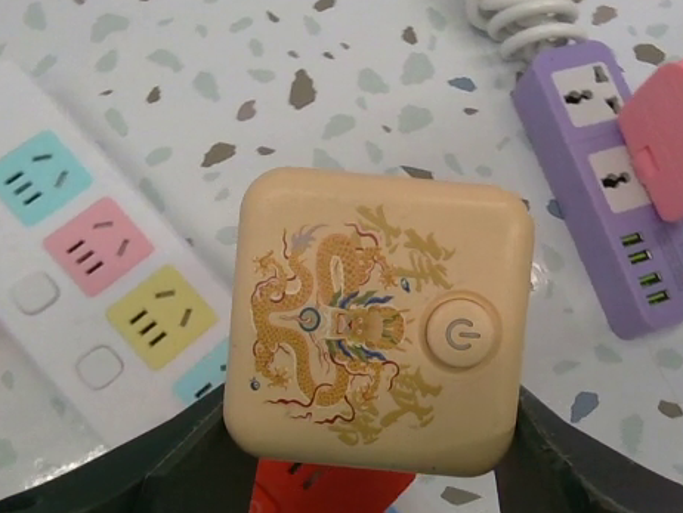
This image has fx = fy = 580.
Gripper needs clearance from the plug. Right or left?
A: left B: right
B
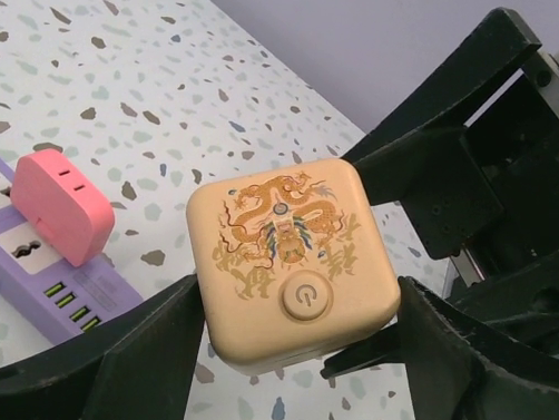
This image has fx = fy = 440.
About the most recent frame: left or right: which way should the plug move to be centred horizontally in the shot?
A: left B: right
B
